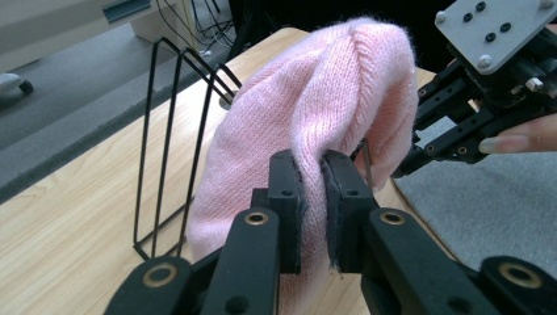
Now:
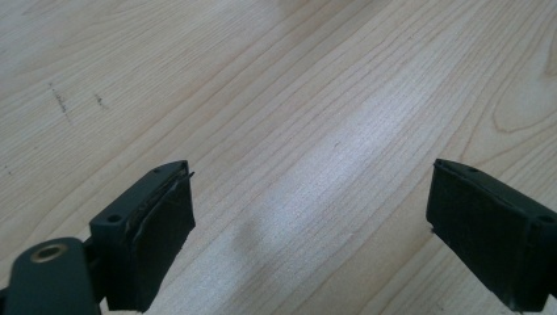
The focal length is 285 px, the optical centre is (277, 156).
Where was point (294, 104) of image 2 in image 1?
out of view
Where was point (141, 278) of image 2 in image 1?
on the gripper
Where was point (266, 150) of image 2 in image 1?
out of view
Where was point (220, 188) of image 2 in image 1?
out of view
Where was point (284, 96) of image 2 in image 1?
out of view
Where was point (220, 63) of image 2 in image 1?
out of view
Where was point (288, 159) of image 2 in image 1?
out of view
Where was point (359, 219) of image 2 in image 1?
out of view
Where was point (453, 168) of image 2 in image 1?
on the gripper
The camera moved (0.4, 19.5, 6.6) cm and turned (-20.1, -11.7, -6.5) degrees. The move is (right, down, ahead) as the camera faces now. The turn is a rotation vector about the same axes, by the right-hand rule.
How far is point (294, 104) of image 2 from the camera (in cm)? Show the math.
Match in image 1: out of view, so can't triangulate
Depth ≈ 15.6 cm
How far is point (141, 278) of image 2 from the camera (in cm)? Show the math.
Match in image 1: it moves with the camera, so can't triangulate
Depth ≈ 6.7 cm
